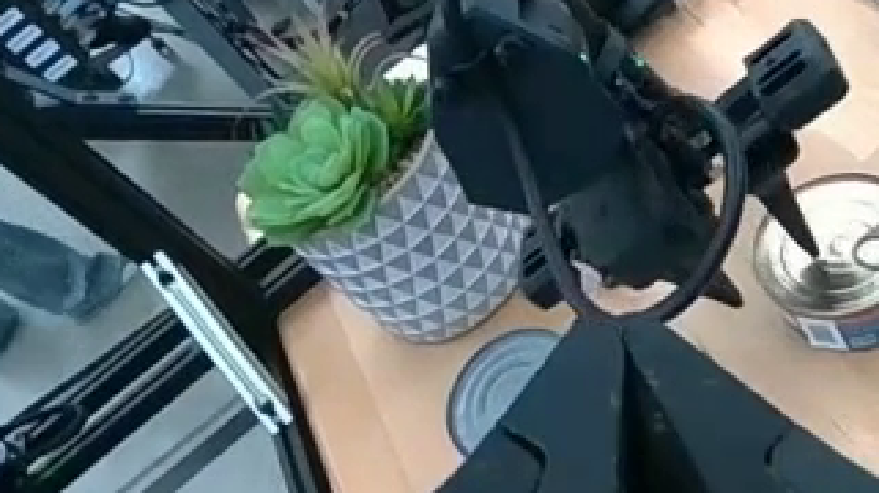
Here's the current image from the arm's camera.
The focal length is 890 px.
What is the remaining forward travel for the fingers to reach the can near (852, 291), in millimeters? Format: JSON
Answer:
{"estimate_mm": 286}
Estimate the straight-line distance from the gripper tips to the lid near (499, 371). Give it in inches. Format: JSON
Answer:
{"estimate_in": 16.3}
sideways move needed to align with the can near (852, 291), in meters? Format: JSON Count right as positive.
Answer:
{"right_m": 0.138}
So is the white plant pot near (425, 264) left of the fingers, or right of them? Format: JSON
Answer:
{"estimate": "left"}
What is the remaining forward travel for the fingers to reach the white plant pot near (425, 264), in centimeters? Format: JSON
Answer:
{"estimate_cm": 39.6}
